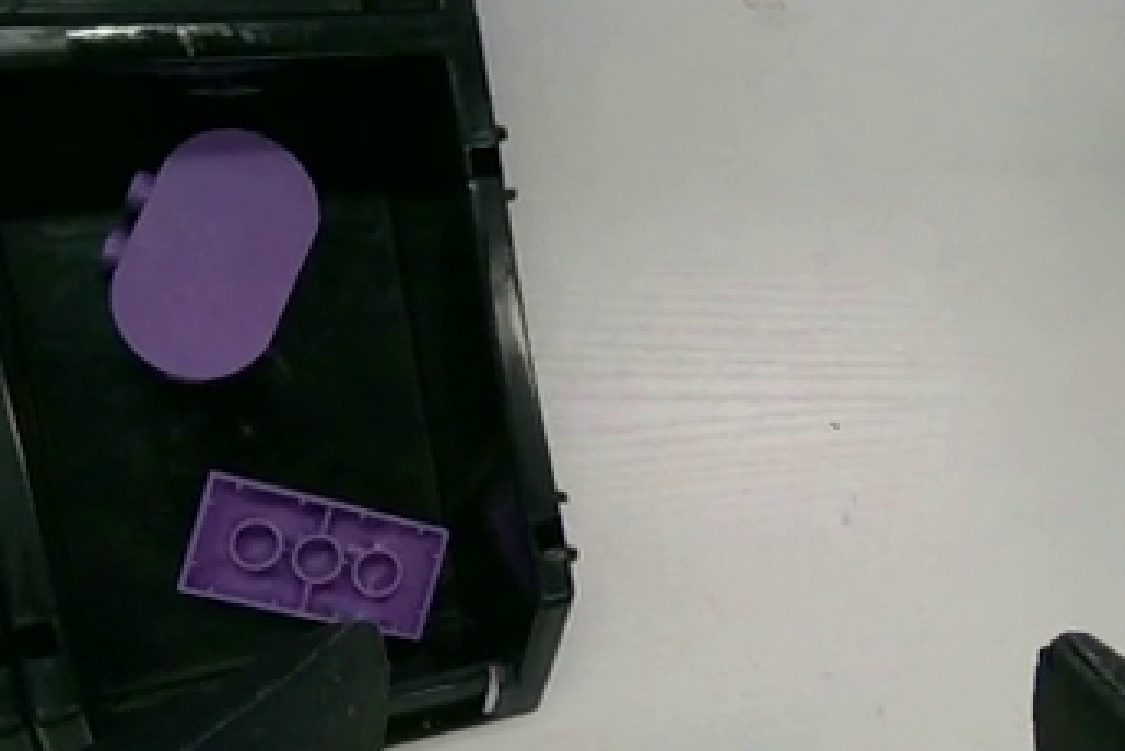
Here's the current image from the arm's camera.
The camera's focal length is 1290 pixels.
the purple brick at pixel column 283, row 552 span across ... 3.1 centimeters.
